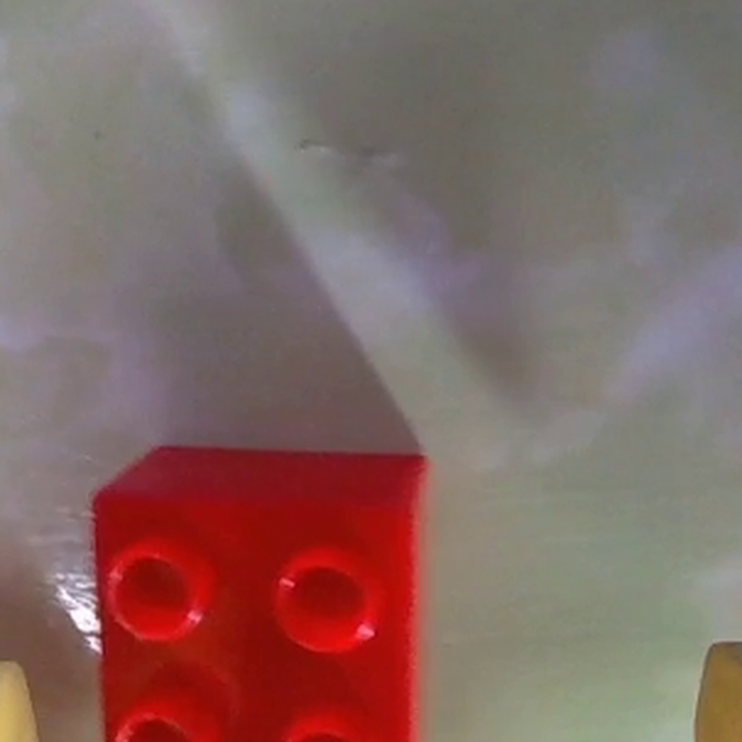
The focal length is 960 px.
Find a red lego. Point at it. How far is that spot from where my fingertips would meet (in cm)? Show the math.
Where the fingertips would meet: pixel (365, 700), depth ≈ 9.3 cm
Red lego: pixel (255, 571), depth ≈ 9.0 cm
Forward = object depth - fingertip depth = 9.0 - 9.3 = -0.3 cm
Right of the fingertips ≈ -1.0 cm
Down from the fingertips ≈ -1.3 cm
Distance = sqrt(forward^2 + right^2 + down^2) = sqrt((-0.3)^2 + (-1.0)^2 + (-1.3)^2) = 1.7 cm
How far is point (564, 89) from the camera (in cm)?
9.8
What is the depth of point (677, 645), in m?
0.104
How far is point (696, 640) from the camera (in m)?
0.104
